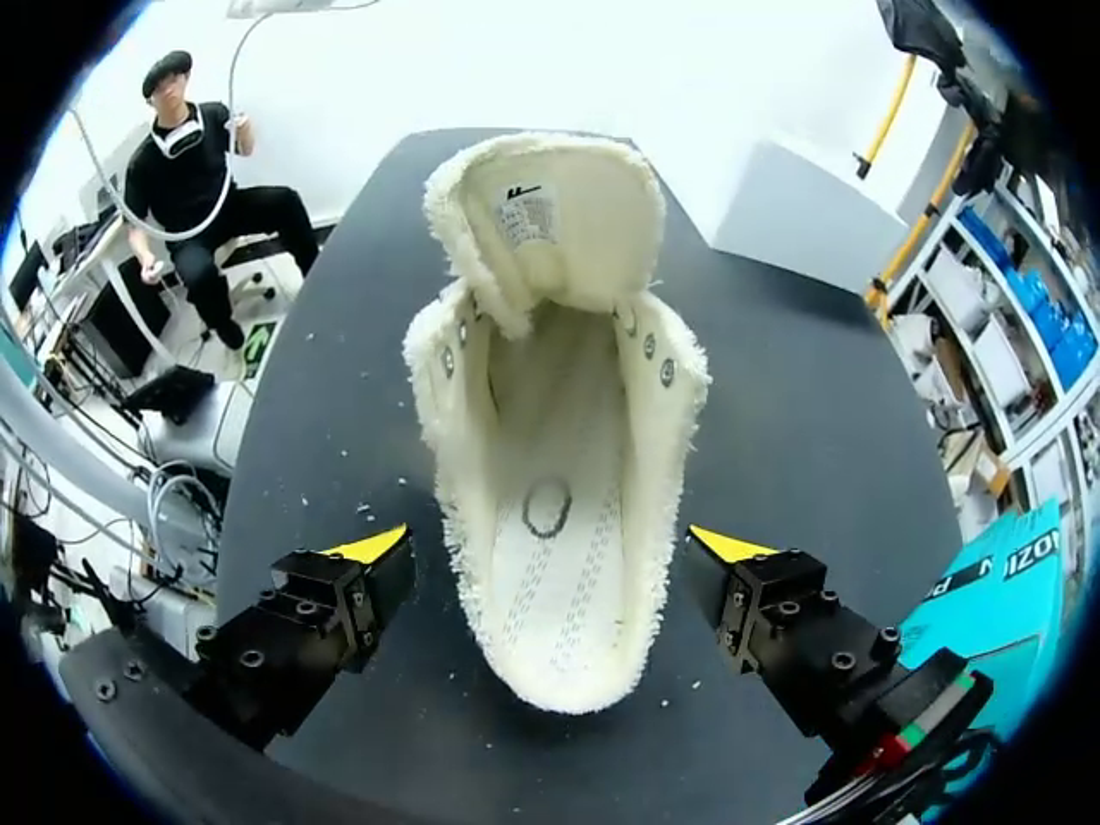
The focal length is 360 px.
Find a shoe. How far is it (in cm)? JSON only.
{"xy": [559, 378], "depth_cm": 21.1}
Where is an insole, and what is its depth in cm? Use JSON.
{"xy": [556, 580], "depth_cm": 15.2}
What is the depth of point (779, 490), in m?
0.20
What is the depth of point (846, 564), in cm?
17.2
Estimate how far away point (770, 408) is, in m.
0.23
